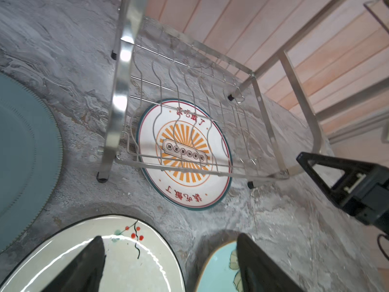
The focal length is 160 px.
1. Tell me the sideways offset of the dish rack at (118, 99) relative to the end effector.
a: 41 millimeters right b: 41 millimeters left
b
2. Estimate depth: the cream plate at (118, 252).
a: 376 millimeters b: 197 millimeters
b
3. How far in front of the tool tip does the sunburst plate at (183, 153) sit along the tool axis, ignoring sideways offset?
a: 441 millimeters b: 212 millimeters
b
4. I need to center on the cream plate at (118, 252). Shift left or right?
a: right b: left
b
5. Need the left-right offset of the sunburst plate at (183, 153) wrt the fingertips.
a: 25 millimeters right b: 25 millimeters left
a
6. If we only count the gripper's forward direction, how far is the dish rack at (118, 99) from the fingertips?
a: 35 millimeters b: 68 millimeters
b
